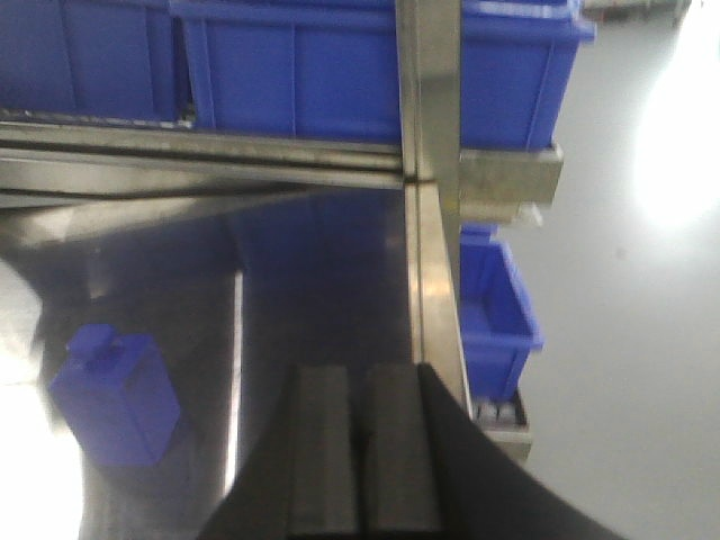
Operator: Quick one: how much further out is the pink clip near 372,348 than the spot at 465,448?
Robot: I'd need a view that shows the pink clip, and this one doesn't.
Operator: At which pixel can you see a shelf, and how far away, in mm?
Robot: 431,135, 606 mm
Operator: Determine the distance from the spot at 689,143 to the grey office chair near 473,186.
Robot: The camera can't see the grey office chair from here.
